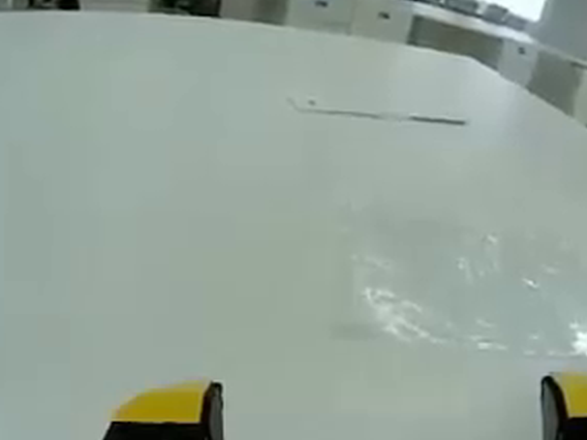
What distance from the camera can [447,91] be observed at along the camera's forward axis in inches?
32.80

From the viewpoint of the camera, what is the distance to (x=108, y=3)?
6.310 feet

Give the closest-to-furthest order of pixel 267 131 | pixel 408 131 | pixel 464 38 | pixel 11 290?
pixel 11 290 → pixel 267 131 → pixel 408 131 → pixel 464 38

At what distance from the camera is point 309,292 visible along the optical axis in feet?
0.98

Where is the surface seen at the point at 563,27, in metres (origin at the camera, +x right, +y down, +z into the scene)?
(2.768, -2.014, 3.620)

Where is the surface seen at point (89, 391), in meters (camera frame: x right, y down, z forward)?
(-0.112, 0.091, 0.203)

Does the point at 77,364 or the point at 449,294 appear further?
the point at 449,294

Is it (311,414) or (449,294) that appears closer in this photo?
(311,414)

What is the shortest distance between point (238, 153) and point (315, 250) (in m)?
0.16

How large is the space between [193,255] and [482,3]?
5.50 meters

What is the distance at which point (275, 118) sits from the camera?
21.23 inches

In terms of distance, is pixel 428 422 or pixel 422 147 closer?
pixel 428 422

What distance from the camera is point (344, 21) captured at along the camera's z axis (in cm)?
242.9

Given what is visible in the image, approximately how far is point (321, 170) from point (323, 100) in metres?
0.22

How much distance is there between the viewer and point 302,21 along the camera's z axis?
236.5 centimetres

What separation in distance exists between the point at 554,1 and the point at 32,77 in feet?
16.33

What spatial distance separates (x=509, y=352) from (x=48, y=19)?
1.07 meters

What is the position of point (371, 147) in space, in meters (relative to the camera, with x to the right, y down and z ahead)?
(0.093, -0.088, 0.519)

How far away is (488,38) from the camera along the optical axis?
110.80 inches

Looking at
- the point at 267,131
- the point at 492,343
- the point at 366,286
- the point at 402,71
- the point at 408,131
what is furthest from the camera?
the point at 402,71

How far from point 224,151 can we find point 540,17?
4931 millimetres

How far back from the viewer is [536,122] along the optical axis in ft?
2.61

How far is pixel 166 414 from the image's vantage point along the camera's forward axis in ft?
0.31
